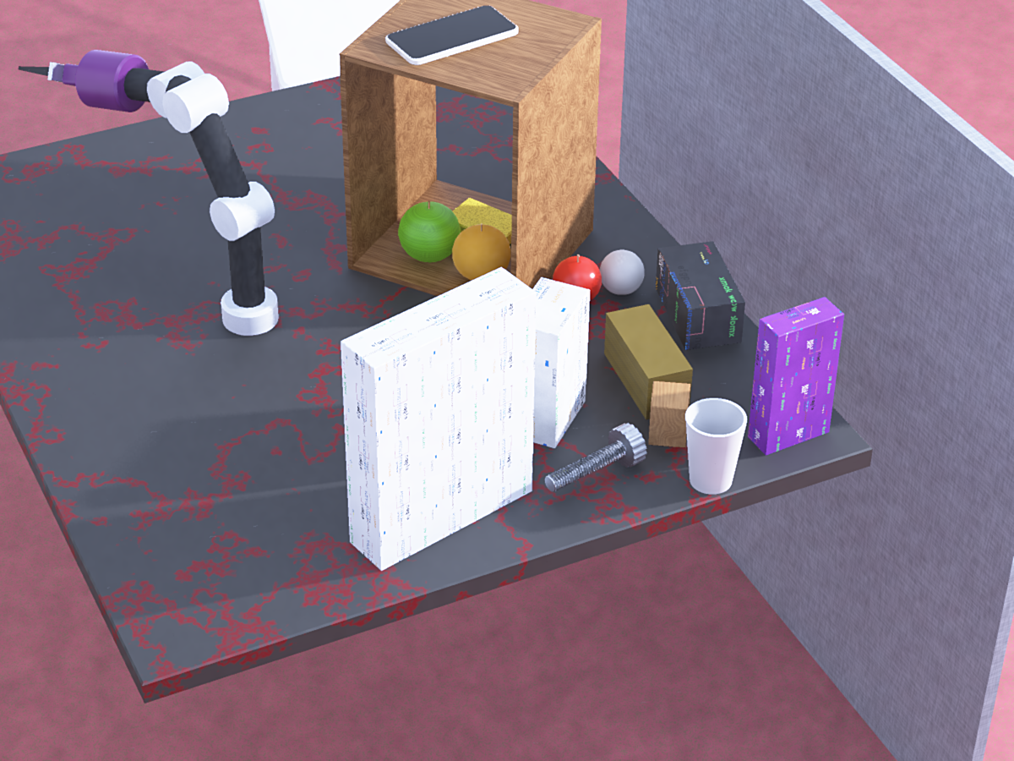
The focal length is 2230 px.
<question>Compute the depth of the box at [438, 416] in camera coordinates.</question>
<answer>About 7.7 ft from the camera.</answer>
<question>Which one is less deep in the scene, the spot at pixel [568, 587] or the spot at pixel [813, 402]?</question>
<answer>The spot at pixel [813, 402] is nearer.</answer>
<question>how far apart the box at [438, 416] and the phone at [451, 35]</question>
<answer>Roughly 1.9 ft in a straight line.</answer>
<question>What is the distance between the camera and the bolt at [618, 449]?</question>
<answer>Roughly 8.3 ft.</answer>
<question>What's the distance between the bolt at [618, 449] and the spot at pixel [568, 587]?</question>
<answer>Roughly 3.4 ft.</answer>
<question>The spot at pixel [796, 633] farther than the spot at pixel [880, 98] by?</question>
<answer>It's 2.1 ft deeper.</answer>
